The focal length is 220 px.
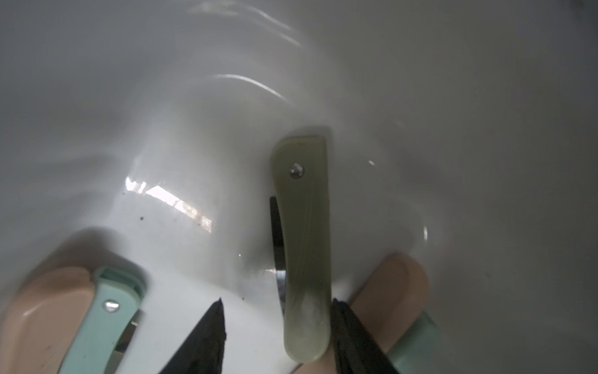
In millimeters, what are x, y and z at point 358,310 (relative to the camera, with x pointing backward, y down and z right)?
(-101, 50, 26)

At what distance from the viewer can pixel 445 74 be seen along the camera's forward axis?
0.277 ft

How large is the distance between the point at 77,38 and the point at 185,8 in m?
0.034

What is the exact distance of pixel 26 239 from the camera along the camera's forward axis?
82 mm

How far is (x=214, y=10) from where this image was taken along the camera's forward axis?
67 millimetres

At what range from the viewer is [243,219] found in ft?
0.297

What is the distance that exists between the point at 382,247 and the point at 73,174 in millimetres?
123

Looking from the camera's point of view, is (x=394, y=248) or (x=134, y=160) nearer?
(x=134, y=160)

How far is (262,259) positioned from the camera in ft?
0.317

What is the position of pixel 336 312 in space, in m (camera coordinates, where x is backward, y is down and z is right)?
(-0.090, 0.046, 0.014)

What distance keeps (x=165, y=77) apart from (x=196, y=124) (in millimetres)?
16

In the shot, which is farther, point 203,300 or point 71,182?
point 203,300

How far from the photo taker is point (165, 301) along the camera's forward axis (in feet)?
0.321

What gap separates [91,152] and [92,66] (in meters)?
0.027

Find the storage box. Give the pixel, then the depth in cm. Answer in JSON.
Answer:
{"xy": [241, 84], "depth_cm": 7.4}

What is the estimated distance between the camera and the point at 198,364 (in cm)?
6.4

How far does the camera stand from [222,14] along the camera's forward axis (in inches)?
2.67
